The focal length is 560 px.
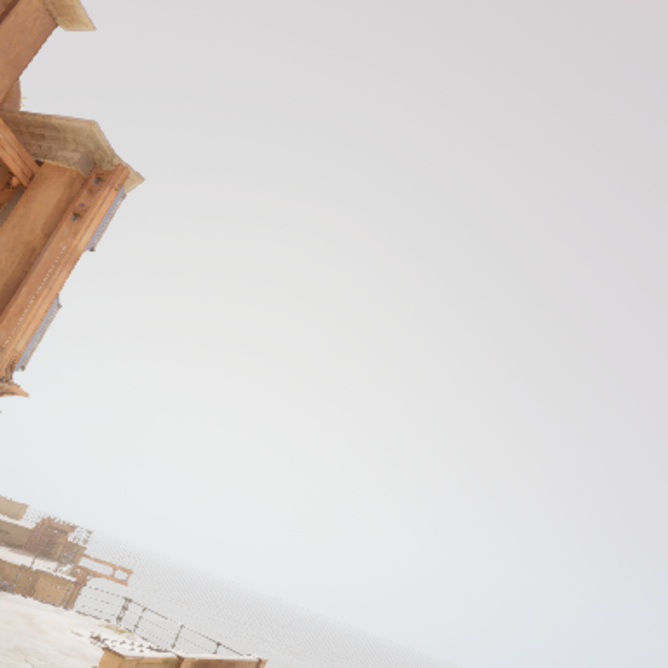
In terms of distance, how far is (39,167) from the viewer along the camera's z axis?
10.4m

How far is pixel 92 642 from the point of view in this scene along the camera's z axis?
15196 millimetres

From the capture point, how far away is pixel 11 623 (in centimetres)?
1410

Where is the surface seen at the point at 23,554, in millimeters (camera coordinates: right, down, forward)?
(-16637, 11940, 28084)

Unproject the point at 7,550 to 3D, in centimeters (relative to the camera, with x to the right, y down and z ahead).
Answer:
(-1676, 1128, 2696)

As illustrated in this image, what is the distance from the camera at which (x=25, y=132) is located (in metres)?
10.6

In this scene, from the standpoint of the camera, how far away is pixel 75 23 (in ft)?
44.3

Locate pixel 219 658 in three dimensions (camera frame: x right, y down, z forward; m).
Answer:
(-2.97, 8.44, 13.22)

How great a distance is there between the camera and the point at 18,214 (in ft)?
32.1

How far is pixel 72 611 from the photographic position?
19.4 metres

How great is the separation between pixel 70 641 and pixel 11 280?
11.2 meters

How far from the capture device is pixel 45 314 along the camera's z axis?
8.89 meters

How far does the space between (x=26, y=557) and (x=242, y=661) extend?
18330 mm

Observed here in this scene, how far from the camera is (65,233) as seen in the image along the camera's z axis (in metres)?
9.80
